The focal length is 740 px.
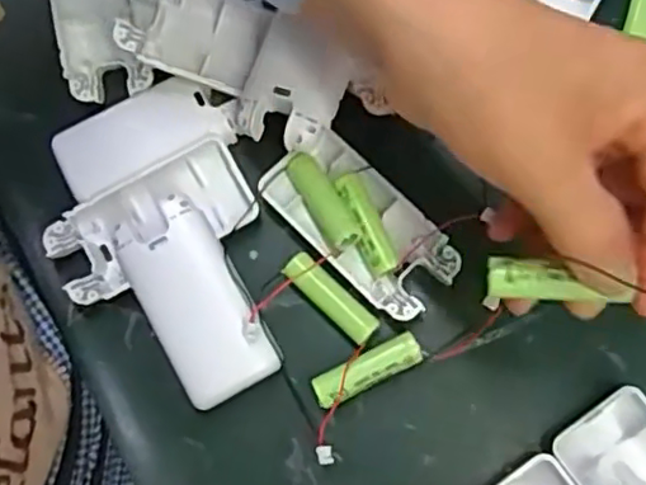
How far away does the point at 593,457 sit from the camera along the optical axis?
0.311m

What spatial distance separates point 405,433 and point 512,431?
0.152ft

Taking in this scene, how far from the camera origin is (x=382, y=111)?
0.338m

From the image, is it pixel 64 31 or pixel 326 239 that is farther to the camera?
pixel 64 31

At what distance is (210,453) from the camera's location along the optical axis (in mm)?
331

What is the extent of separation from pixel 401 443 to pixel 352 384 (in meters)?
0.035

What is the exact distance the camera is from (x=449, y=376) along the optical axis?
0.330 metres

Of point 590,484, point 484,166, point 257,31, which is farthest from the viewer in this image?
point 257,31

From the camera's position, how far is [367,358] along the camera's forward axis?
323mm

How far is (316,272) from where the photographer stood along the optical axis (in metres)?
0.334

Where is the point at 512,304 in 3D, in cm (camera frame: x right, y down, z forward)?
(6.8, 2.2, 26.3)

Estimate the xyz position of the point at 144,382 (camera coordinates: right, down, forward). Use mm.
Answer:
(-82, 64, 342)

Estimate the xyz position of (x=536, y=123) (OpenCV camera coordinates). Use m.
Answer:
(0.062, -0.034, 0.213)

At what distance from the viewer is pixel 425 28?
0.221 meters

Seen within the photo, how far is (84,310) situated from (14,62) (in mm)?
145

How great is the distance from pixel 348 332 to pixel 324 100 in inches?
4.09

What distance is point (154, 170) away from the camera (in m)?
0.350

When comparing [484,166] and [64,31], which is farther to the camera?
[64,31]

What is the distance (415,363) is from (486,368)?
3.3 cm

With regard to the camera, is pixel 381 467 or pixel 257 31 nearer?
pixel 381 467

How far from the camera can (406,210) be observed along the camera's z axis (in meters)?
0.338

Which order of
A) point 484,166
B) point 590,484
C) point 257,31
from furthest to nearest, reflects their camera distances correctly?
point 257,31
point 590,484
point 484,166

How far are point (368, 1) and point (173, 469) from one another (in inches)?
8.57
